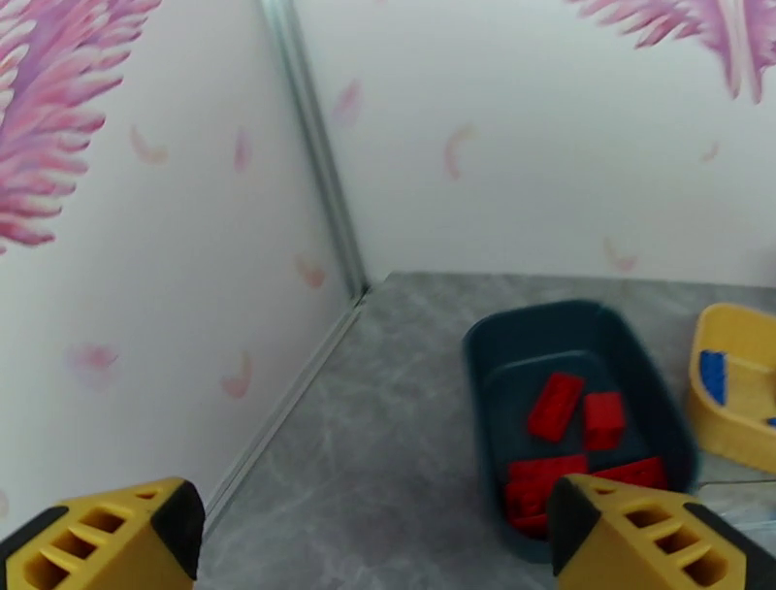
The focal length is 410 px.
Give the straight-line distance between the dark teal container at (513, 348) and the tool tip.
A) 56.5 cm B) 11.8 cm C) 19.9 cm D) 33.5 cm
D) 33.5 cm
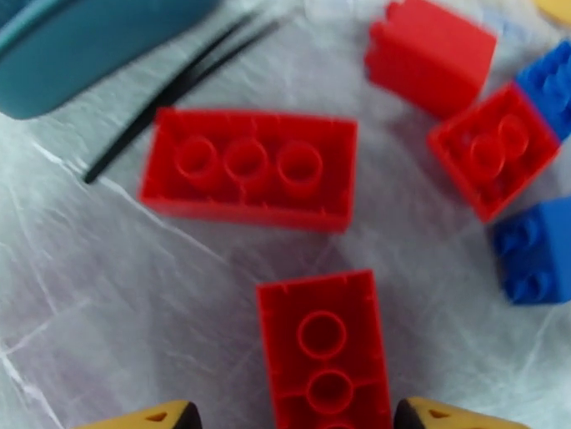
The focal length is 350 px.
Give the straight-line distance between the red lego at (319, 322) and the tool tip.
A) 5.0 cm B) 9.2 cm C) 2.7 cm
C) 2.7 cm
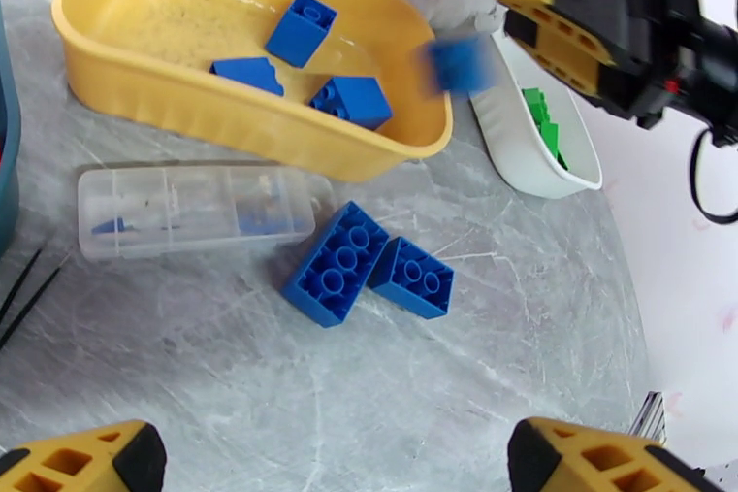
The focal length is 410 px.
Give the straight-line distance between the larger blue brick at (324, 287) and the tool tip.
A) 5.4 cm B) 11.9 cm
B) 11.9 cm
